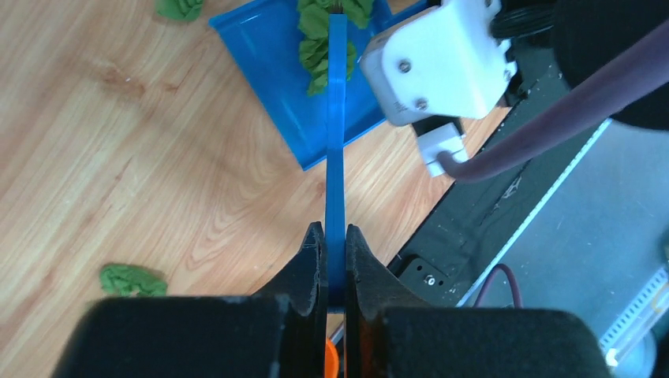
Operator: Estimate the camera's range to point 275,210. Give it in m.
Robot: 0.298 meters
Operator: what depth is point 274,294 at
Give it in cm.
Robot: 7.5 centimeters
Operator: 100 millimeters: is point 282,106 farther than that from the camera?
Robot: yes
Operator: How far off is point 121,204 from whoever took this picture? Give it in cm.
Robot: 25.3 centimeters
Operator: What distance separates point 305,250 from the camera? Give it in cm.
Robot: 10.9 centimeters
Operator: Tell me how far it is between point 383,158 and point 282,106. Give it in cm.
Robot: 10.6 centimeters
